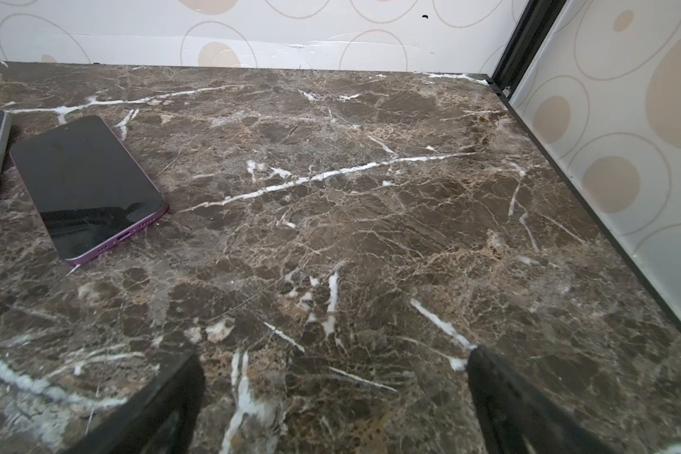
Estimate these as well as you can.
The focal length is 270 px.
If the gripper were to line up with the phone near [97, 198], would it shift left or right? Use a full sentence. Compared with the jaws, the phone near [97, 198] is off to the left.
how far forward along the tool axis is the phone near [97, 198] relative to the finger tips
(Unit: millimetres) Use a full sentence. The remaining forward travel before the fingers are even with the phone near [97, 198] is 129 millimetres.
